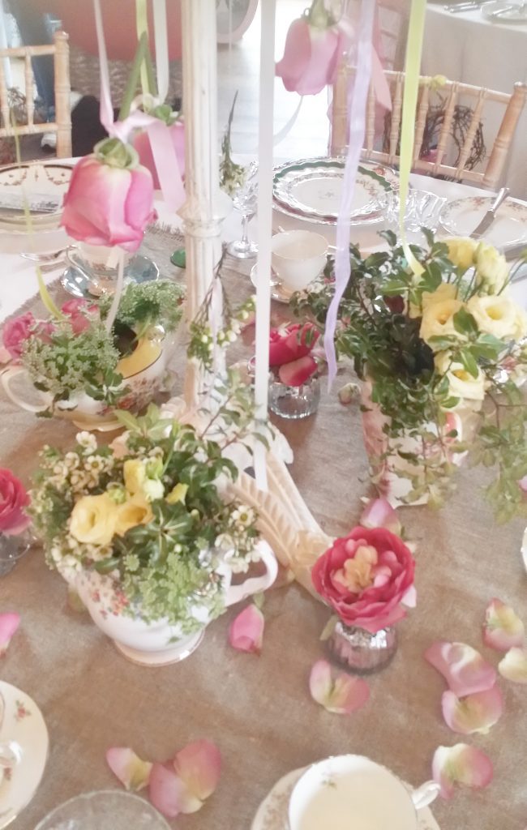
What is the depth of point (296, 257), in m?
1.015
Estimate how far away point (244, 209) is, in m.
1.156
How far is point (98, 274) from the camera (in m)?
1.068
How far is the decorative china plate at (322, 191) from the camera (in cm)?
122.4
